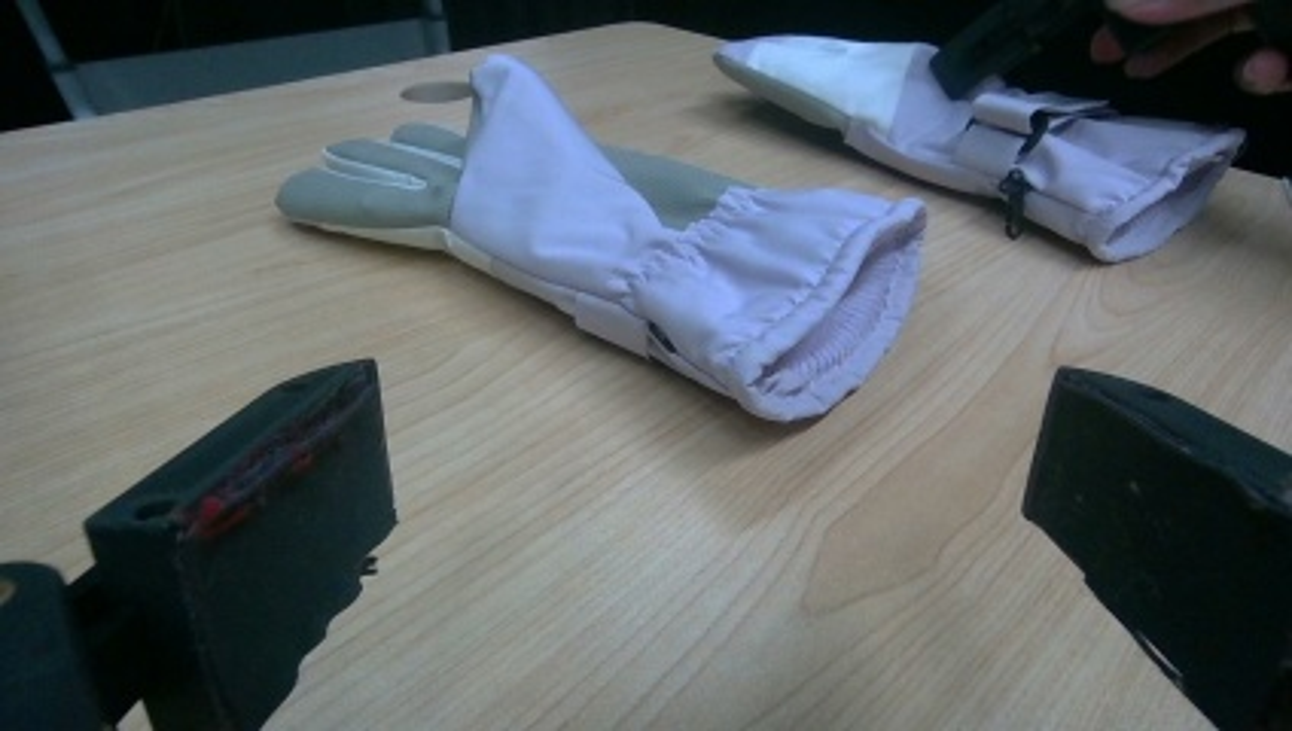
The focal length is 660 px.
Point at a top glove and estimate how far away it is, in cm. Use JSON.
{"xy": [1110, 175], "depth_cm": 25.7}
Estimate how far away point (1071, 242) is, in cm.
27.2
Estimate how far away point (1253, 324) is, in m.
0.226
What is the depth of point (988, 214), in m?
0.292
